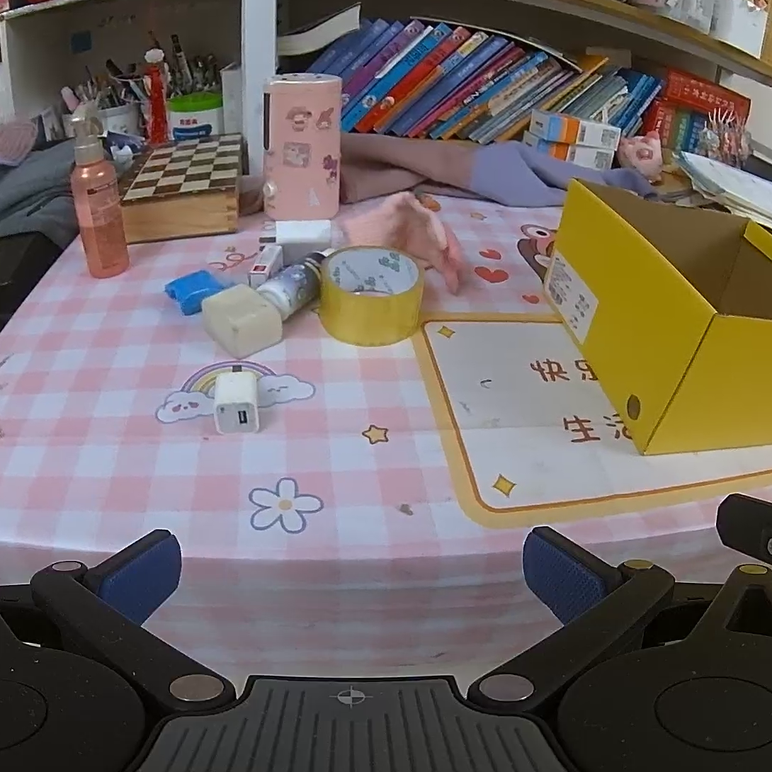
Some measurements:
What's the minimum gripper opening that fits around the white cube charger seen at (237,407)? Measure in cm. Approximately 2.7 cm
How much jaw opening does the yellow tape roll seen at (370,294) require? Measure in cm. Approximately 7.7 cm
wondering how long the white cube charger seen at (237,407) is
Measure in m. Approximately 0.040 m
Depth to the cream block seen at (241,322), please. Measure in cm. Approximately 36.7 cm
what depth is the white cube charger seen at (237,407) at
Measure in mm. Approximately 312 mm
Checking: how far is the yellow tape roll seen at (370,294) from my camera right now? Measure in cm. Approximately 38.1 cm
